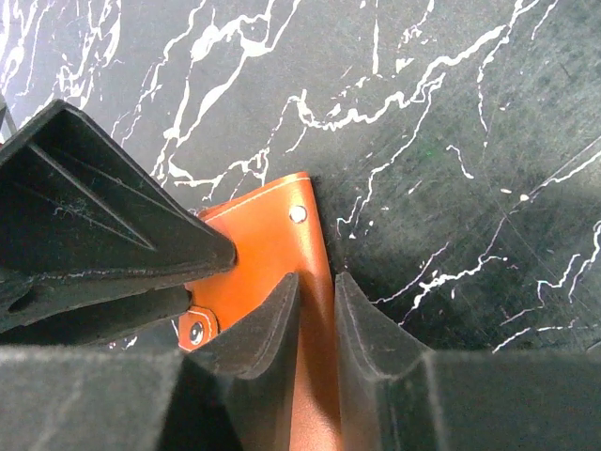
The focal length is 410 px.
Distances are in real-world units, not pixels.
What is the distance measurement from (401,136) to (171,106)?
134 mm

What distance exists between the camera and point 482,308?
12.2 cm

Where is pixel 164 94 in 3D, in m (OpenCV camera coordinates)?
(-0.072, -0.070, 0.222)

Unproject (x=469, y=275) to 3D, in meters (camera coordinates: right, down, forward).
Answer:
(0.053, 0.016, 0.125)

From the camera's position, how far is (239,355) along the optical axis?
7.6 cm

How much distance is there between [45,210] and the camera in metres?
0.125

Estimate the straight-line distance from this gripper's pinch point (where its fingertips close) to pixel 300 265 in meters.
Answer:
0.010

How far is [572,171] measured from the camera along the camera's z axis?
10.8cm

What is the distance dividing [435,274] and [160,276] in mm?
91

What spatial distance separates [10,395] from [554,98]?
13.2cm

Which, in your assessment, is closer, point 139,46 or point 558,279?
point 558,279

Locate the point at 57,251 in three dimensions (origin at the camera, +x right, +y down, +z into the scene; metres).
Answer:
(-0.070, 0.007, 0.120)

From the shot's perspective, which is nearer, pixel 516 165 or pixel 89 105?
pixel 516 165

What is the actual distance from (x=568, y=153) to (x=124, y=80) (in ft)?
0.772

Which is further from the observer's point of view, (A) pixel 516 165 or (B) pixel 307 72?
(B) pixel 307 72

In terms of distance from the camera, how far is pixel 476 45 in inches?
4.86

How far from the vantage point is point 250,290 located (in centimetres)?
16.8

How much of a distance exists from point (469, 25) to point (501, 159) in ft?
0.144

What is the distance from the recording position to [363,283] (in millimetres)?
148

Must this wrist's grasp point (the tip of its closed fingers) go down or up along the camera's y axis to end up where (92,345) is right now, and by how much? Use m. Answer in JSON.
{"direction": "down", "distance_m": 0.024}

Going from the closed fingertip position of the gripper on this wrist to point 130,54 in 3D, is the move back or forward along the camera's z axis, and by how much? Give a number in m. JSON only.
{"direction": "forward", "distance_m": 0.093}

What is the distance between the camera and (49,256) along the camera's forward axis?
0.385 ft

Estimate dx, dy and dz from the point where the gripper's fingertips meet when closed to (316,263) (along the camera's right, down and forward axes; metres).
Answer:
(0.000, -0.006, 0.003)

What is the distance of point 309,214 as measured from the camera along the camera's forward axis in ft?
0.508

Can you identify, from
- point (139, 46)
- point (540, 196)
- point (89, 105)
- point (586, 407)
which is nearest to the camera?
point (586, 407)

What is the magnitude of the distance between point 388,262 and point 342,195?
0.031 m

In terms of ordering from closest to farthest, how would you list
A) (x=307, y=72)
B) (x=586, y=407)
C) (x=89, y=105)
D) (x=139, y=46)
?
(x=586, y=407) < (x=307, y=72) < (x=139, y=46) < (x=89, y=105)
